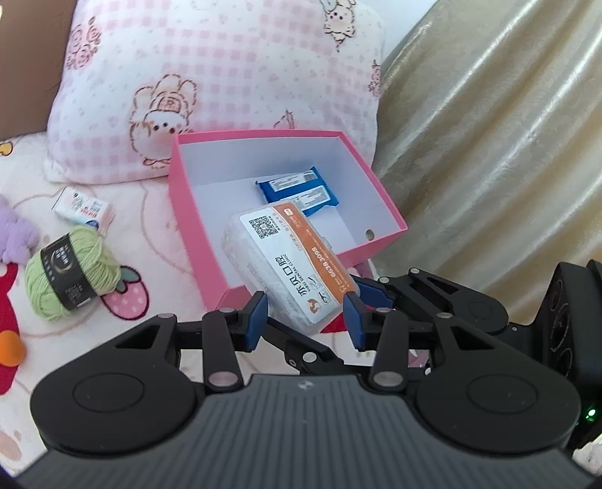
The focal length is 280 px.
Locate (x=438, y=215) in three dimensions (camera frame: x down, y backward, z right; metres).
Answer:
(-0.044, -0.660, 0.343)

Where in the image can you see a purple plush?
[15, 233]

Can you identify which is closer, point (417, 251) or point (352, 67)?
point (352, 67)

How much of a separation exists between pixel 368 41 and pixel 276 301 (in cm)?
53.9

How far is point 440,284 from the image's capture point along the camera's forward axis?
183mm

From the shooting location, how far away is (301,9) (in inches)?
14.24

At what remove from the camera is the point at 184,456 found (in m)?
0.04

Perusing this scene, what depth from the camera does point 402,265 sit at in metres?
0.75

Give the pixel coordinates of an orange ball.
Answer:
(12, 349)

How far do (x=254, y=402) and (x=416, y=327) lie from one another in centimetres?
6.8

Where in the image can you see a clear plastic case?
(286, 259)

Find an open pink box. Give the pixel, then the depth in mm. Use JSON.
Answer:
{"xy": [388, 210], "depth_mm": 427}

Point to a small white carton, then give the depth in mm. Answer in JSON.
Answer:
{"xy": [84, 209], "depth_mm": 280}

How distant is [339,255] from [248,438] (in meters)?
0.29

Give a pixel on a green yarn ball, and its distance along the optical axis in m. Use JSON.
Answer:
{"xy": [71, 270], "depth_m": 0.208}

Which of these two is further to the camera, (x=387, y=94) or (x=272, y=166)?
(x=387, y=94)

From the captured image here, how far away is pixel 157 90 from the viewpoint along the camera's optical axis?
31.6cm

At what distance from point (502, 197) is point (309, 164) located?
1.463 ft

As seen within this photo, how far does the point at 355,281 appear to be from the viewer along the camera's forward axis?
19.3 cm

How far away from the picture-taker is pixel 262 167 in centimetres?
45.0

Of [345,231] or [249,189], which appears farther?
[345,231]

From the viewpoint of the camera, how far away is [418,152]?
0.73 meters

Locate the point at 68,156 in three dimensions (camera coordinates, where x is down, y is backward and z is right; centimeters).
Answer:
(-10.5, -27.4, -32.5)
